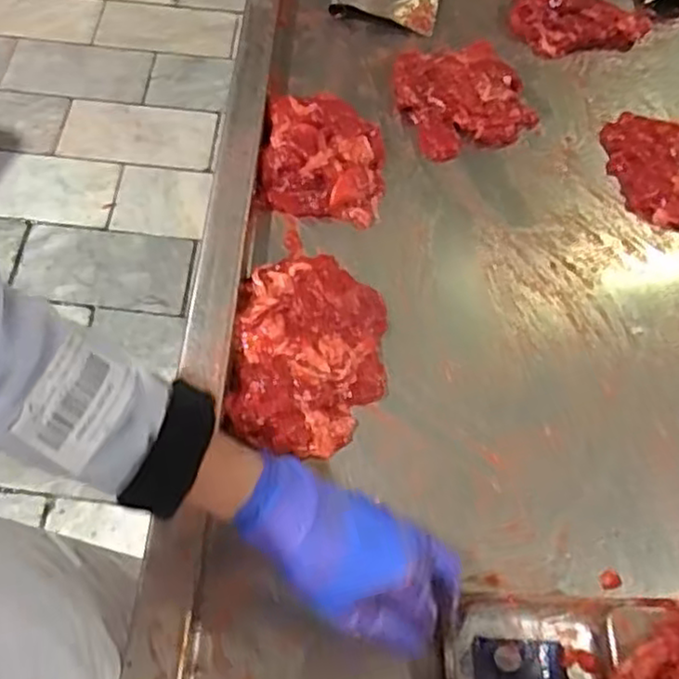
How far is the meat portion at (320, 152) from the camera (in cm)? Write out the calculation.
Edge pixels: (320, 93), (320, 218)
True span ~ 12.8 cm
Apparent span = 218 - 93 = 125 px
Focal length ~ 690 px
Depth = focal length * true span / apparent span = 690 * 12.8 / 125 = 70.7 cm
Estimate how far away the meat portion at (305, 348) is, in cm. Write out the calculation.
Edge pixels: (293, 236), (293, 456)
True span ~ 19.2 cm
Apparent span = 456 - 236 = 220 px
Depth = focal length * true span / apparent span = 690 * 19.2 / 220 = 60.2 cm
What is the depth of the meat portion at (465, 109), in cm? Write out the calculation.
Edge pixels: (398, 112), (521, 82)
True span ~ 14.1 cm
Apparent span = sqrt((521 - 398)**2 + (112 - 82)**2) = 127 px
Depth = focal length * true span / apparent span = 690 * 14.1 / 127 = 76.6 cm
